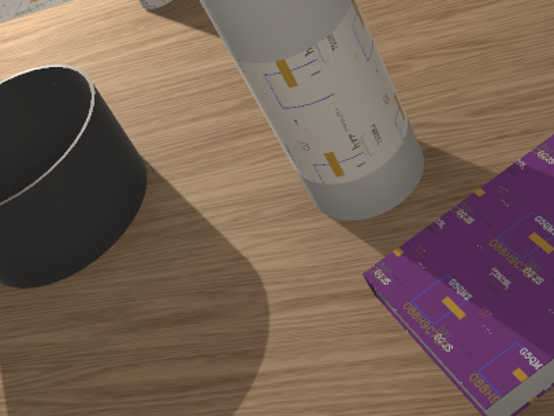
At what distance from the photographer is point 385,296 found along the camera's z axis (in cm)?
60.7

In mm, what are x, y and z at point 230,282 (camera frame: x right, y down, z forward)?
(-34, 54, 699)

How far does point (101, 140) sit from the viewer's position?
2.457 ft

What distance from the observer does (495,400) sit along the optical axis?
53.3 cm

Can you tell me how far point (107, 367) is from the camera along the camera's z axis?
2.270 ft

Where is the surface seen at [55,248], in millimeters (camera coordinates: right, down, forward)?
(-174, 32, 749)

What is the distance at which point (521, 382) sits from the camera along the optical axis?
535 millimetres

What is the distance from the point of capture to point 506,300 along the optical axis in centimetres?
57.1

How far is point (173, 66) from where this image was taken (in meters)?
0.914

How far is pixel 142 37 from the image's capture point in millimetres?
971

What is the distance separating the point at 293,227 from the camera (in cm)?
71.0

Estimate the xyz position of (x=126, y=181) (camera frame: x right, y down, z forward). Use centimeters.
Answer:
(-12.3, -2.2, 77.8)

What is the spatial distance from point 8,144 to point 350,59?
394 millimetres
